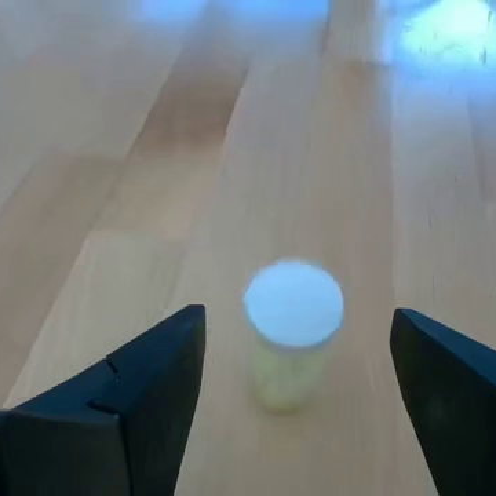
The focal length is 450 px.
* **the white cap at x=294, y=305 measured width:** 27 mm
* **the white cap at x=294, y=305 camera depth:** 119 mm
